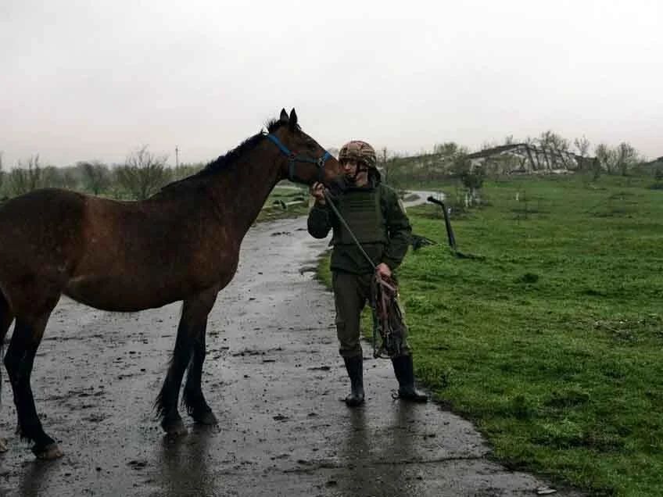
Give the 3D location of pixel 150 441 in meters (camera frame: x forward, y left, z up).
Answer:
(5.29, 1.40, -1.50)

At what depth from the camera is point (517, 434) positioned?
212 inches

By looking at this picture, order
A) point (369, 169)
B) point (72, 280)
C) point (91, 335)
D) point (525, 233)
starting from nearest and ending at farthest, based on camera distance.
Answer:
1. point (72, 280)
2. point (369, 169)
3. point (91, 335)
4. point (525, 233)

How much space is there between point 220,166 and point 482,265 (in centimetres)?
1304

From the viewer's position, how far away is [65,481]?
4.52 metres

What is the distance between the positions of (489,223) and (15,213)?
31014mm

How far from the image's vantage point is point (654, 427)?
18.4ft

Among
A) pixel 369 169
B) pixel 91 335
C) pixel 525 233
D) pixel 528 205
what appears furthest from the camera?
pixel 528 205

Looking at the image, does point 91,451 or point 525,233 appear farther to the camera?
point 525,233

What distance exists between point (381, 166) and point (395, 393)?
207ft

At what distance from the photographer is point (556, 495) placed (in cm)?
428

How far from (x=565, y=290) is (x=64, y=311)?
997 centimetres

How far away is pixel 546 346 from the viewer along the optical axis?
8547 mm

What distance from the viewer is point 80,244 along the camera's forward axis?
17.0 ft

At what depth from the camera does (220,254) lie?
5769mm

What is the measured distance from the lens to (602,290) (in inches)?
582

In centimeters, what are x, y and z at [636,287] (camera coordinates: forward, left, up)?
(1516, -665, -86)

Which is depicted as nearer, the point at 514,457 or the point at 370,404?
the point at 514,457

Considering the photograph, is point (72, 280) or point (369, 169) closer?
point (72, 280)

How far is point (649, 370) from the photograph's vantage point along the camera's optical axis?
746 centimetres

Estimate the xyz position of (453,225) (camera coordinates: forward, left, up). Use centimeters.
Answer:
(3261, -578, 109)

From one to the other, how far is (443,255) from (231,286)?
24.2 ft

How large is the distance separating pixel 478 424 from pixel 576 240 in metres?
21.6
